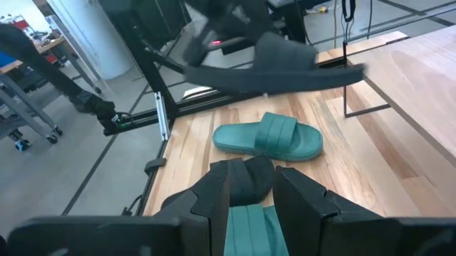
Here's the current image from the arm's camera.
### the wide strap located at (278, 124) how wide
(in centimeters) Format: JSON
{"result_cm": 7.1}

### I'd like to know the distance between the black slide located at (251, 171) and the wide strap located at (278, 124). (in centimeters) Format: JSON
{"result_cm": 11.8}

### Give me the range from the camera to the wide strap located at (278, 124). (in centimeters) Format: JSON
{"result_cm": 49.3}

